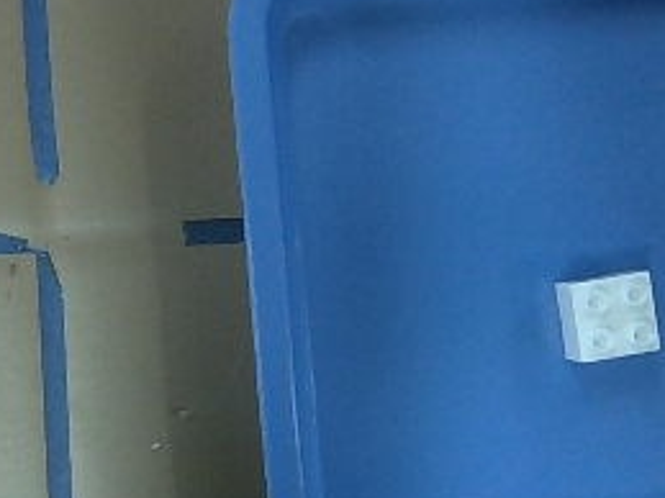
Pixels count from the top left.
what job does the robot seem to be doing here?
probably picking up a toy brick
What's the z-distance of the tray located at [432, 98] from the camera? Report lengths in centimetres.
The tray located at [432, 98] sits about 50.2 centimetres away.
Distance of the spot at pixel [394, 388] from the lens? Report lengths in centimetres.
Close to 50.1 centimetres.
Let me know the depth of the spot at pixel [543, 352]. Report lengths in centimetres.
Approximately 51.0 centimetres.
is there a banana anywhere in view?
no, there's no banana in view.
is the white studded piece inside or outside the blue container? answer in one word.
inside
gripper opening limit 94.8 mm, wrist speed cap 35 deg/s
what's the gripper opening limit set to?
94.8 mm
